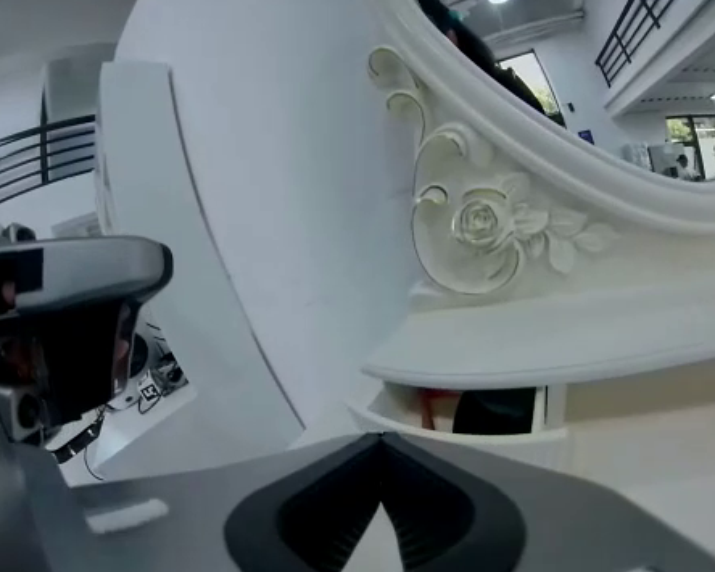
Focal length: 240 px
distance from camera to the drawer @ (487, 414)?
=> About 16.2 centimeters.
Okay, the point at (527, 315) versus the point at (306, 363): which one's closer to the camera?
=> The point at (527, 315).
What's the depth of the point at (206, 115) in this frame?
=> About 55.4 centimeters.
Depth of the point at (509, 126) from the viewer?
=> About 17.7 centimeters.
Looking at this photo, what's the depth of the point at (282, 210)?
=> About 48.8 centimeters.
Out of the point at (411, 171) and the point at (252, 332), which one is the farther away?
=> The point at (252, 332).
Any idea how far the drawer @ (487, 414) is from the point at (252, 332)?
=> About 75.7 centimeters.
